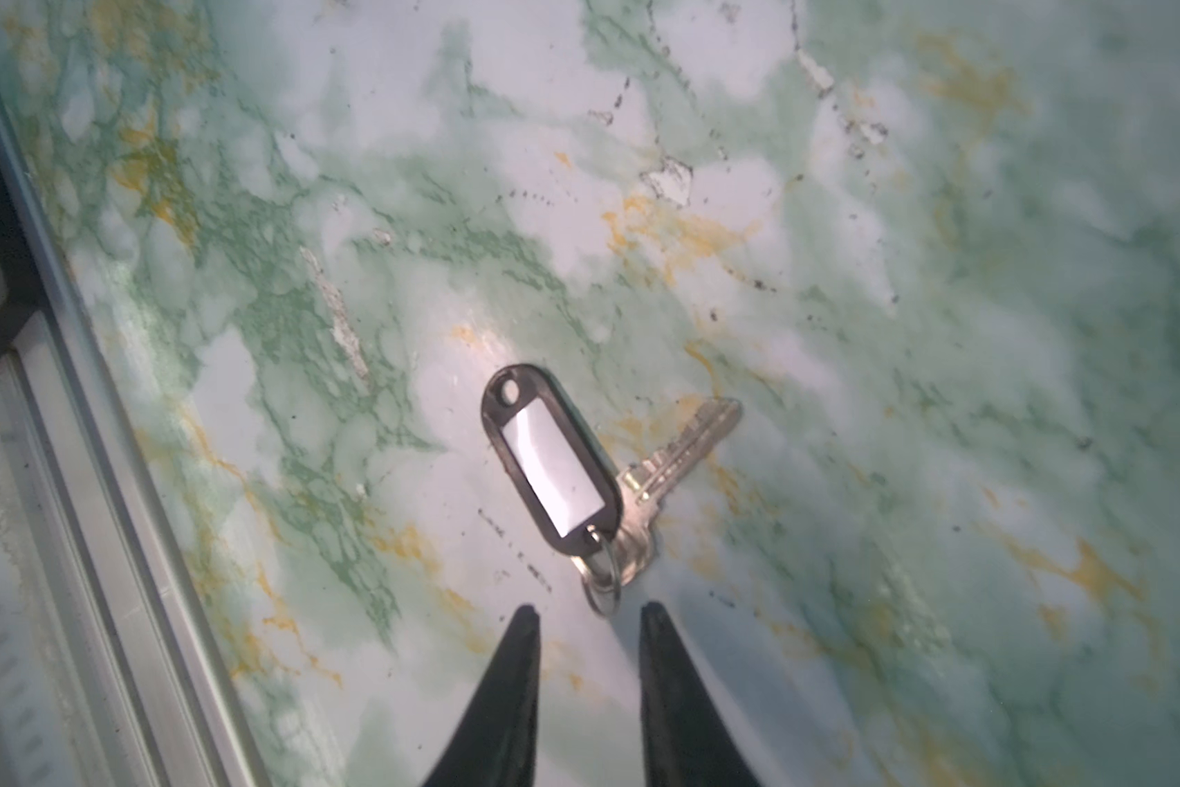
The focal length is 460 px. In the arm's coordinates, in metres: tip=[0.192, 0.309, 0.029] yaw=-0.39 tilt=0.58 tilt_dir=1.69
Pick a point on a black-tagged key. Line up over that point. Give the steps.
Black-tagged key: at (553, 456)
Spot straight below the gripper: (605, 585)
Error right in the image: about -0.013 m
Error up in the image: about 0.029 m
Image right, in the arm's axes = (cos(yaw), sin(yaw)) = (cos(-0.39), sin(-0.39)) = (0.925, -0.380)
Image up, in the arm's axes = (-sin(yaw), cos(yaw)) = (0.380, 0.925)
Move = error right * image right + error up * image up = -0.013 * (0.925, -0.380) + 0.029 * (0.380, 0.925) = (-0.001, 0.032) m
Goal = tip + move = (0.192, 0.309) + (-0.001, 0.032) = (0.191, 0.341) m
Distance to move = sqrt((-0.001)^2 + 0.032^2) = 0.032 m
Already lined up (within 0.02 m)? 0.032 >= 0.02, so no
